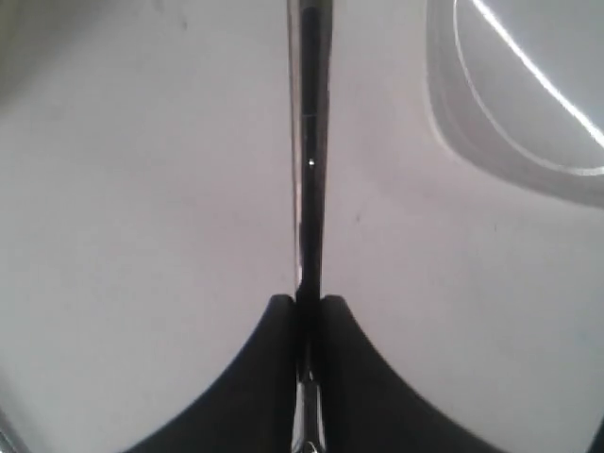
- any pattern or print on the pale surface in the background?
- No clear print, it's mostly plain with a few small faint specks.
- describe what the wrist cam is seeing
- Black gripper fingers come up from the bottom edge and meet around a long, thin, dark glossy object that runs up out of the top of frame. Behind it is a pale, pinkish-grey surface. A greyish rounded-corner item with a bright streak of light sits at the upper right, and parts of other dark things show at the left edge and lower right corner.
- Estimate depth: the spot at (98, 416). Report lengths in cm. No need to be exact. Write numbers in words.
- twenty-one centimetres
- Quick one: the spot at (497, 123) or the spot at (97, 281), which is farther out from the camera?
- the spot at (497, 123)
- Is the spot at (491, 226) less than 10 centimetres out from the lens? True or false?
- false
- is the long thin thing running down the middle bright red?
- No, it's dark, nearly black, with shiny highlights.
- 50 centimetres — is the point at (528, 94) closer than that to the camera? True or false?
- true
